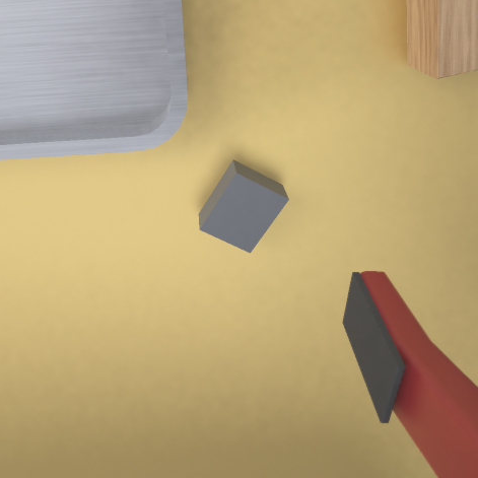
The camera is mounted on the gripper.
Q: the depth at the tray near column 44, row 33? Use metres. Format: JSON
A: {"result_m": 0.224}
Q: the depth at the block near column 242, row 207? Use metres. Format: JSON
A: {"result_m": 0.254}
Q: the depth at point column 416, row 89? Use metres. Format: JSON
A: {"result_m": 0.244}
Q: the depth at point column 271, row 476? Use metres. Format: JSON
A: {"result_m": 0.398}
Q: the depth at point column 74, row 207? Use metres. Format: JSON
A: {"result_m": 0.273}
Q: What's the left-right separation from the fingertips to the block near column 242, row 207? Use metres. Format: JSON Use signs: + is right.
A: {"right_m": 0.033}
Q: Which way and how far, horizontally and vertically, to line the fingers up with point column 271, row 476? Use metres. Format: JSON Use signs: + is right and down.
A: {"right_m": 0.073, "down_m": 0.310}
